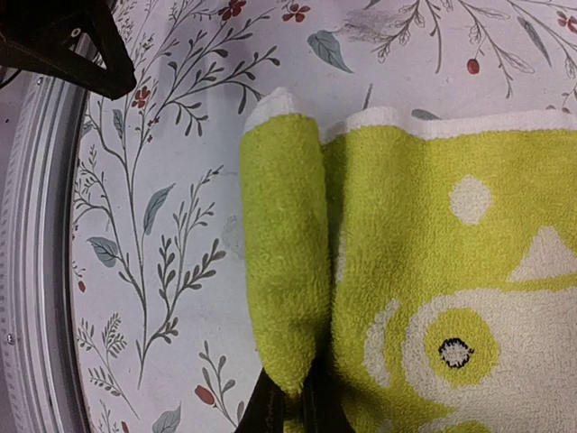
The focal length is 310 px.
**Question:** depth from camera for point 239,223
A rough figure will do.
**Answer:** Close to 12 centimeters.

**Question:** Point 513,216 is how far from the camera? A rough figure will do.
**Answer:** The depth is 7 centimeters.

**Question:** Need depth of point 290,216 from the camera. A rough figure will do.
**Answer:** Close to 8 centimeters.

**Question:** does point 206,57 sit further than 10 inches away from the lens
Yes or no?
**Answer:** No

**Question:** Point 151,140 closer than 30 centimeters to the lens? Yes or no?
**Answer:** Yes

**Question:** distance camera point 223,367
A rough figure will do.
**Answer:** Depth: 11 centimeters.

